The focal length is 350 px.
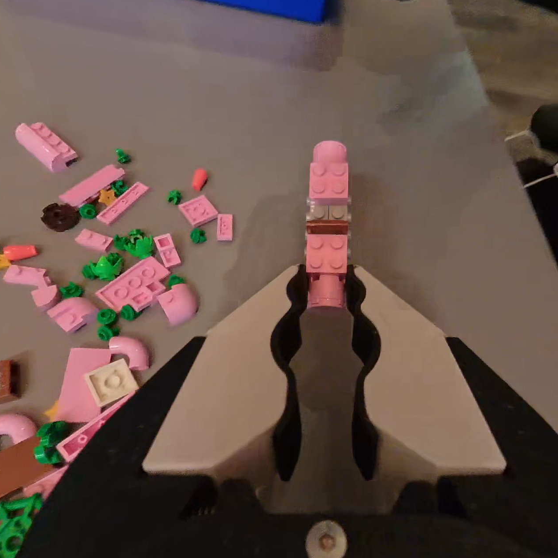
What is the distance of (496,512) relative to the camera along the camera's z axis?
0.05 m

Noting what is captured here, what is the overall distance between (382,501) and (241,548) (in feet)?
0.41

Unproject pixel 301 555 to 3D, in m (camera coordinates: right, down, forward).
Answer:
(0.003, 0.038, 0.047)

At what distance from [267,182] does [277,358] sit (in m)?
0.17

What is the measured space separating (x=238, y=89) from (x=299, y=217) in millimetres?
121

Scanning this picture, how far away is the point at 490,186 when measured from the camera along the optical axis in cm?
24.4

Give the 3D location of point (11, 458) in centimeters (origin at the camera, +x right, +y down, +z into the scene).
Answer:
(-9.9, 6.9, 14.9)

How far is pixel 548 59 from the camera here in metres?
1.67

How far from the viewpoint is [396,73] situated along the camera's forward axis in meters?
0.30

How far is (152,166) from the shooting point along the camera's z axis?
236 mm

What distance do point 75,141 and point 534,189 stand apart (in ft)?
1.08

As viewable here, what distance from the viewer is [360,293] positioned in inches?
4.54

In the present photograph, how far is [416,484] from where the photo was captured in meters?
0.06

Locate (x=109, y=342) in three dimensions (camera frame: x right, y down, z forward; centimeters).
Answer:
(-7.4, 3.0, 17.2)

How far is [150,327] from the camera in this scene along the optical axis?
185 mm

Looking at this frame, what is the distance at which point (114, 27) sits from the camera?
30.1 centimetres
